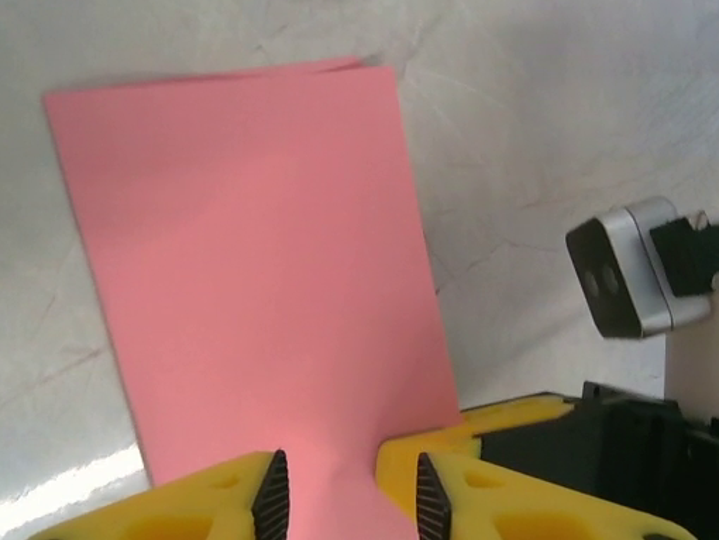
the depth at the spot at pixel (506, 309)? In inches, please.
Around 9.9 inches
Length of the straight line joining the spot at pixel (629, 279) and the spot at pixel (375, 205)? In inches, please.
Around 3.3 inches
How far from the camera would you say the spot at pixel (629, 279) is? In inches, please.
Around 6.6 inches
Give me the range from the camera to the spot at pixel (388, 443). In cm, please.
Around 19.1 centimeters
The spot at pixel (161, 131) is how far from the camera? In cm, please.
Around 13.8 centimeters
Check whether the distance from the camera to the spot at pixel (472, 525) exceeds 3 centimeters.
Yes
